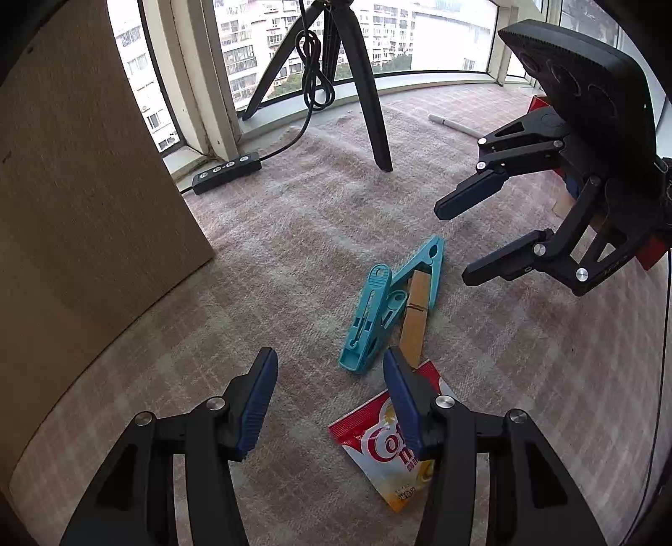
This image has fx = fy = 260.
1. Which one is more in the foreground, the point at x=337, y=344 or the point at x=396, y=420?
The point at x=396, y=420 is in front.
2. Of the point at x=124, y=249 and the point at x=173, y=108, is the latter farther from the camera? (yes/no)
Yes
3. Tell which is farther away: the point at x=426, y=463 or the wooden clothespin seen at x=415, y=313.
The wooden clothespin seen at x=415, y=313 is further away.
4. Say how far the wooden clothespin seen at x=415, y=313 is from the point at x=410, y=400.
Roughly 0.062 metres in a straight line.
